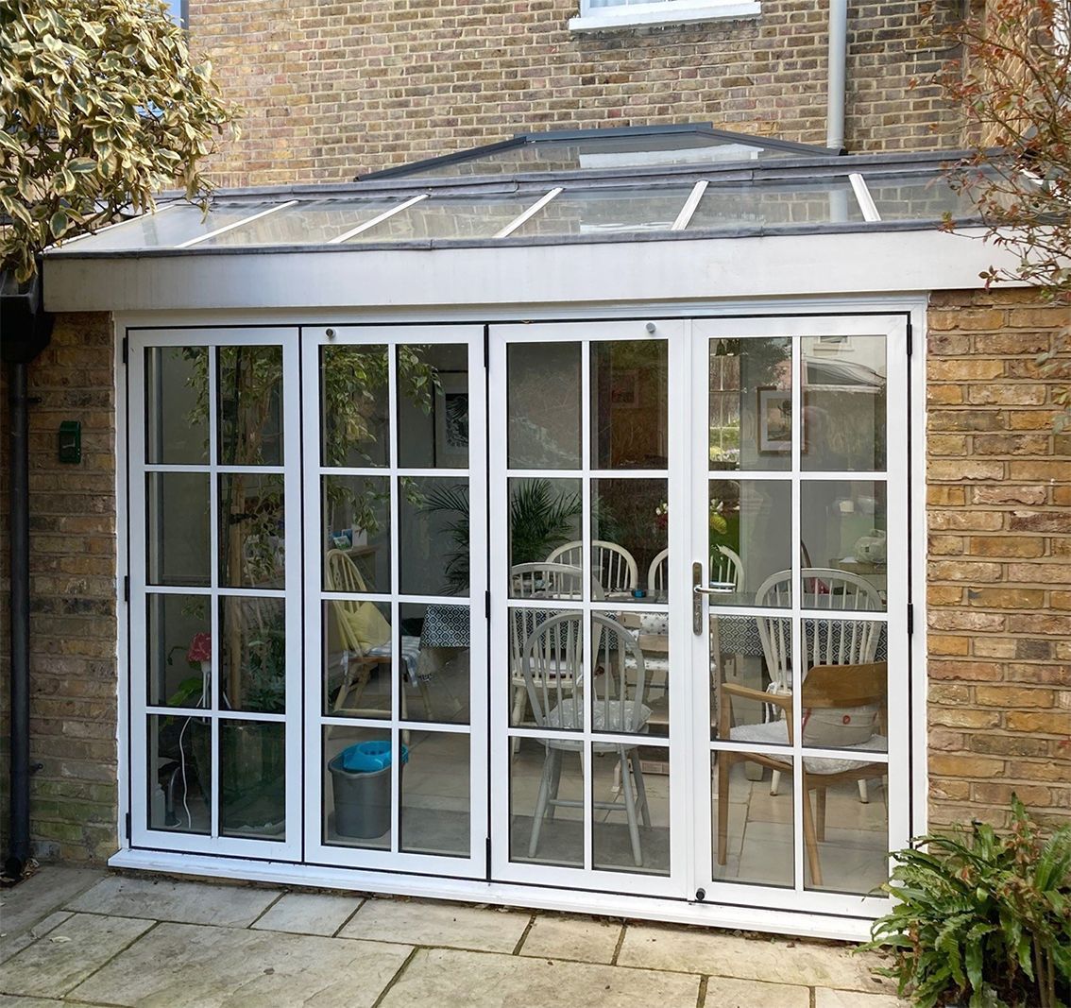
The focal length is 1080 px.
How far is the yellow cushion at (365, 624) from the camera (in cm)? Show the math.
Endpoints: (338, 627), (390, 627)
True span ≈ 20.3 cm
Span in pixels = 390 - 338 = 52 px
Distance = focal length · true span / span in pixels = 1080 · 20.3 / 52 = 421.6 cm
